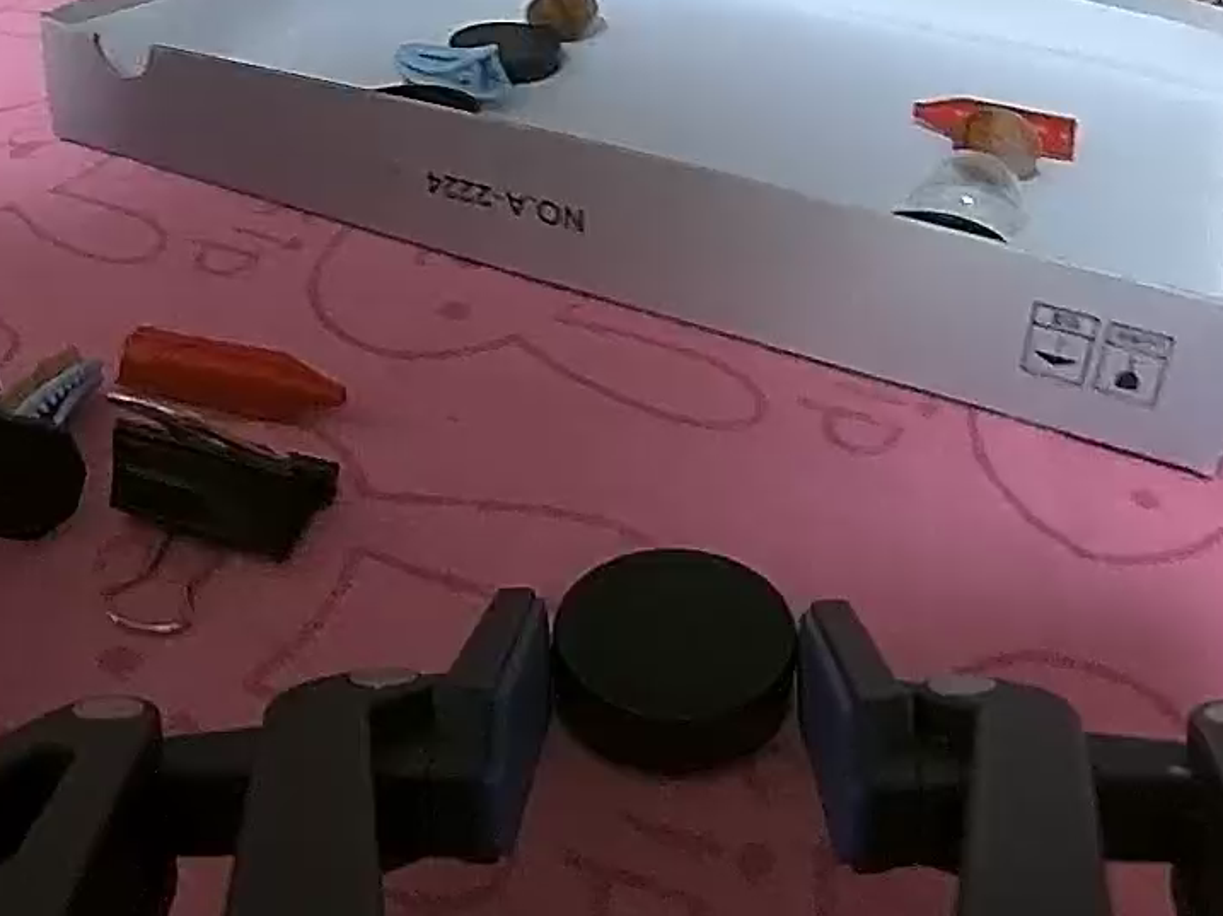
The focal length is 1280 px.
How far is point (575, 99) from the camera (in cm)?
35.5
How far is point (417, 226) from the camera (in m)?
0.275
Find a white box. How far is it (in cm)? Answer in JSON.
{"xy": [654, 256], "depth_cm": 25.4}
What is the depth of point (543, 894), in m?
0.147
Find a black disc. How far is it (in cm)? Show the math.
Pixel: (674, 660)
Edges: (674, 550), (674, 776)
Span in pixels = 776 - 550 = 226 px
True span ≈ 2.8 cm
Depth = focal length × true span / span in pixels = 1280 × 2.8 / 226 = 15.9 cm
